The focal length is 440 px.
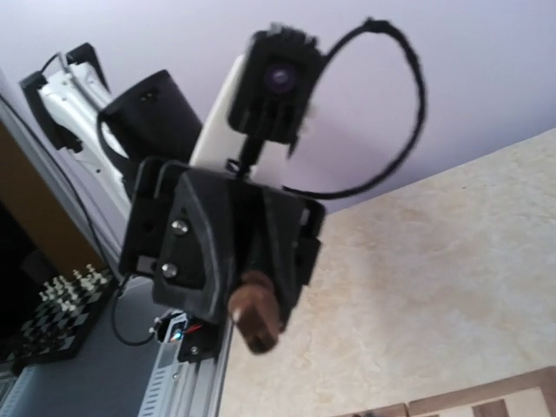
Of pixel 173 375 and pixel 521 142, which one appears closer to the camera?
pixel 173 375

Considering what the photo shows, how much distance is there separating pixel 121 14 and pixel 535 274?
722 millimetres

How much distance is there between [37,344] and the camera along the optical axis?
863mm

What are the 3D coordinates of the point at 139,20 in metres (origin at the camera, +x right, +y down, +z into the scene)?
(-0.224, -0.314, 0.688)

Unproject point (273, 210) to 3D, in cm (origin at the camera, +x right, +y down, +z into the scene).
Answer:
(0.0, 0.1, 19.4)

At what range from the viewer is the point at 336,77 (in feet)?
2.352

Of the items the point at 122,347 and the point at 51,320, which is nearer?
the point at 122,347

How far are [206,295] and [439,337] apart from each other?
0.395 m

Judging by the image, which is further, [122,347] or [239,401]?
[122,347]

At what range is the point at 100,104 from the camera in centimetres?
41.1

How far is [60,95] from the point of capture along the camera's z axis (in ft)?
1.364

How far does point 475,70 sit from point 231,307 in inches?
28.62

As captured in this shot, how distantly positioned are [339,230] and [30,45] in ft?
2.102

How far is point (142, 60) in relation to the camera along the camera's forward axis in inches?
28.50

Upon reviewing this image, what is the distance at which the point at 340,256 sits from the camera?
26.82 inches

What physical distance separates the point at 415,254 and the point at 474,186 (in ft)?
0.552

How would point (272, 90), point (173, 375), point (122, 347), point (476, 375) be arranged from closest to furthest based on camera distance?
point (272, 90)
point (476, 375)
point (173, 375)
point (122, 347)

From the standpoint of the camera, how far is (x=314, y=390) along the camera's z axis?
489mm

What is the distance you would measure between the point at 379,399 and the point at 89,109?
1.365ft

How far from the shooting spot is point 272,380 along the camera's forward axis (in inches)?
20.87

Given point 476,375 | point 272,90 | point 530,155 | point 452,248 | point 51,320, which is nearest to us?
point 272,90

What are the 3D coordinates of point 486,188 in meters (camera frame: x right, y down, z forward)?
(0.329, -0.031, 0.648)

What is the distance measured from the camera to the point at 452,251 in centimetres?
57.3
